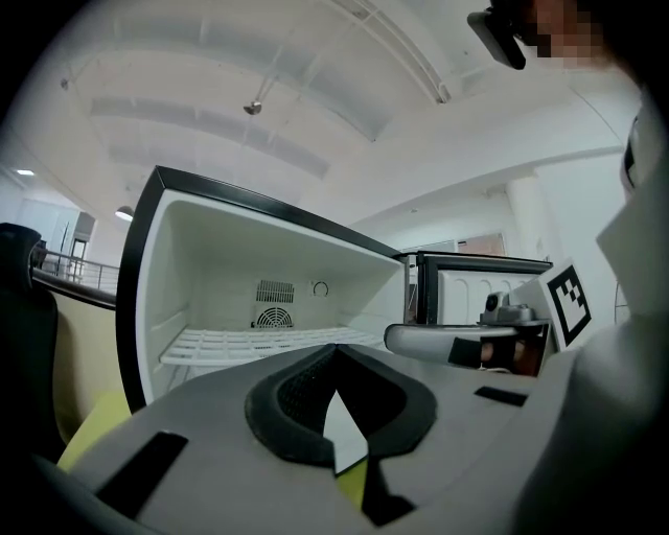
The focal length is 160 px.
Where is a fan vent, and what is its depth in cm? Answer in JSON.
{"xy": [273, 318], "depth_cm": 33.5}
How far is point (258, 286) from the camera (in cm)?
32.7
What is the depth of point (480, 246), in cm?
247.7
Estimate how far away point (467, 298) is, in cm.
25.6
